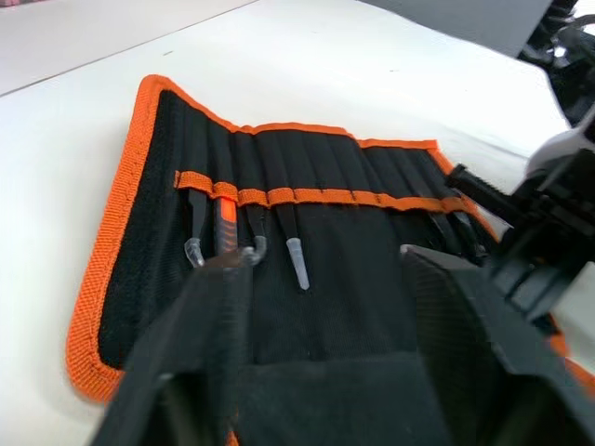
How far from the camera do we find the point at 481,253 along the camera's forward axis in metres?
0.20

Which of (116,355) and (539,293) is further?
(539,293)

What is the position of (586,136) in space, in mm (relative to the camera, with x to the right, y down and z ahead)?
(143, -42, 178)

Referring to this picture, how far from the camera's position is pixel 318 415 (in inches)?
4.80

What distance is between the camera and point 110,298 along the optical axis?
0.411 ft

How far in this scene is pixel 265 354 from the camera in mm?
133

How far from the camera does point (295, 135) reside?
234 millimetres

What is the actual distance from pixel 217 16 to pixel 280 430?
0.38 metres

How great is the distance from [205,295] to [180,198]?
0.354 ft

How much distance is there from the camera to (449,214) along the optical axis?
0.22m

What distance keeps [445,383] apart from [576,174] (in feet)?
0.48

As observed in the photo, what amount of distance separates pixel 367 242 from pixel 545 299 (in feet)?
0.27

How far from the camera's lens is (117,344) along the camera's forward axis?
4.64 inches

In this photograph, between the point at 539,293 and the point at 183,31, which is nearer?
the point at 539,293

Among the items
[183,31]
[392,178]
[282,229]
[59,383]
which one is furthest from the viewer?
[183,31]

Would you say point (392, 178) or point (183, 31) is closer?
point (392, 178)

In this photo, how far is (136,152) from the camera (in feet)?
0.54

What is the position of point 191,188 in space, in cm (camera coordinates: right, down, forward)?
(-4.9, -1.6, 17.1)

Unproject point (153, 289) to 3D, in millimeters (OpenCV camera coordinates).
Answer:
(-53, 25, 135)

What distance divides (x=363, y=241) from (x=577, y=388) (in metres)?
0.13

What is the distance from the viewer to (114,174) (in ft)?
0.54

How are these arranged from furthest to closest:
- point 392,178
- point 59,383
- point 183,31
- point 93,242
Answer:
point 183,31 > point 392,178 > point 93,242 > point 59,383

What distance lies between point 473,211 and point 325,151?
0.320ft
